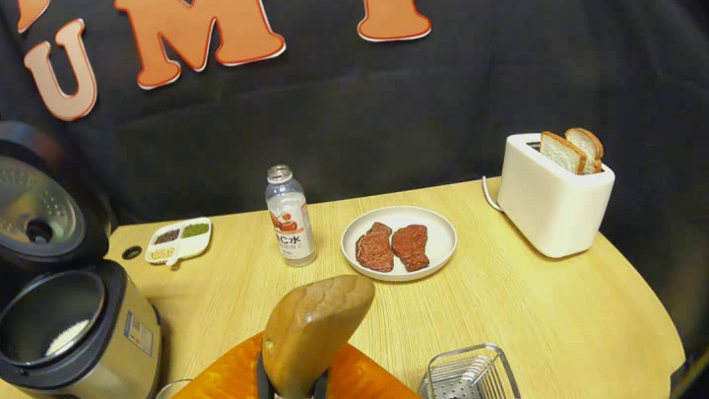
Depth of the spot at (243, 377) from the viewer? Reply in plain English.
The spot at (243, 377) appears at a camera distance of 9.1 centimeters.
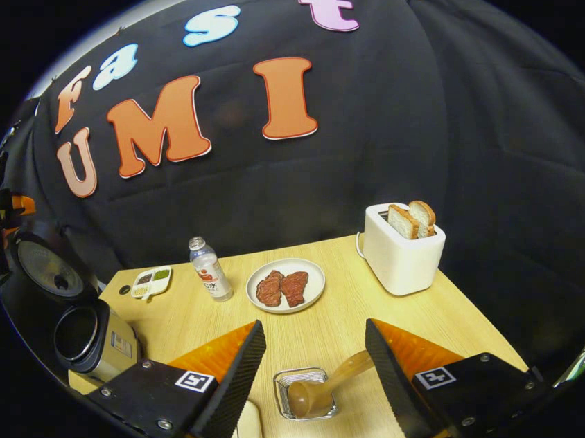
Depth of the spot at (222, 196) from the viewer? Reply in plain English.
The spot at (222, 196) appears at a camera distance of 66.0 centimeters.
